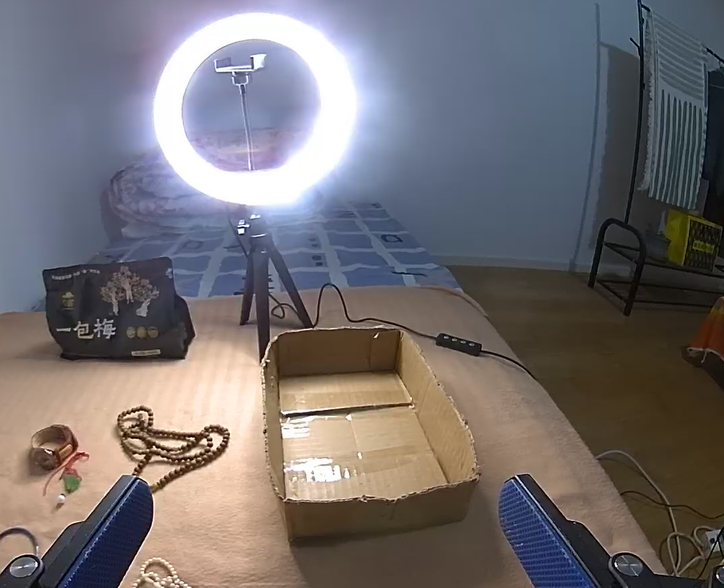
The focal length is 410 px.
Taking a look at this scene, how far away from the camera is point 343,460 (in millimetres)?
383

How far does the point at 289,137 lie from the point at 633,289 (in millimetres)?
1706

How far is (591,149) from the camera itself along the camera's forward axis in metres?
1.88

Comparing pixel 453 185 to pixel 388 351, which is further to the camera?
pixel 453 185

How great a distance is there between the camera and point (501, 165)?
1.87 metres

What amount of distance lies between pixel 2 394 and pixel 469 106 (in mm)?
1945

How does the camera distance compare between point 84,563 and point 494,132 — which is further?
point 494,132

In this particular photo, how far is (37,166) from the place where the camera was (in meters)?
0.77

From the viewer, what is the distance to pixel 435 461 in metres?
0.38

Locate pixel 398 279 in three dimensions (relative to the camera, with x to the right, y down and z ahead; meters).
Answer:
(0.080, -0.032, 0.898)

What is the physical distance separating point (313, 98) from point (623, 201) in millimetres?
2212

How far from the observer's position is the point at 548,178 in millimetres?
1919

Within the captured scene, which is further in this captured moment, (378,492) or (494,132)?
(494,132)

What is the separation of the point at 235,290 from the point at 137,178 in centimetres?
67.5

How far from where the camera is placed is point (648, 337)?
1.44m

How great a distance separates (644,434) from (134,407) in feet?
3.89

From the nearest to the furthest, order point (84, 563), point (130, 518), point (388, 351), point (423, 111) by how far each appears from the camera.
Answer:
point (84, 563) → point (130, 518) → point (388, 351) → point (423, 111)

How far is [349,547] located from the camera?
29.3 centimetres

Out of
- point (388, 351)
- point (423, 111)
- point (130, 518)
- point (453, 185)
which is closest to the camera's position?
point (130, 518)

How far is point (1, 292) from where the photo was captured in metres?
0.65

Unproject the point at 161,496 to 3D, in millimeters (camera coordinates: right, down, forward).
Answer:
(-191, 188, 323)

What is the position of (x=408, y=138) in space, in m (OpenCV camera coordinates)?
(0.217, -0.704, 1.759)

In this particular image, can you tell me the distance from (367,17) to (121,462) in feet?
6.00
